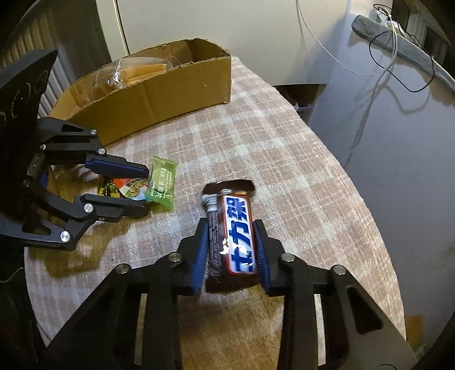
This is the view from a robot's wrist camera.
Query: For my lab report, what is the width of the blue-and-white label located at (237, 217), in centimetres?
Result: Somewhere near 1.6 centimetres.
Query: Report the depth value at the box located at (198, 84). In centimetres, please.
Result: Roughly 17.0 centimetres.
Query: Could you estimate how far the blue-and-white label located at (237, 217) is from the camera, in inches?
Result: I'd estimate 4.4 inches.
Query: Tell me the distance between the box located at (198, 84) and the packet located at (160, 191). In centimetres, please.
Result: Around 12.2 centimetres.
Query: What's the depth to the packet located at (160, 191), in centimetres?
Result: Roughly 13.5 centimetres from the viewpoint.
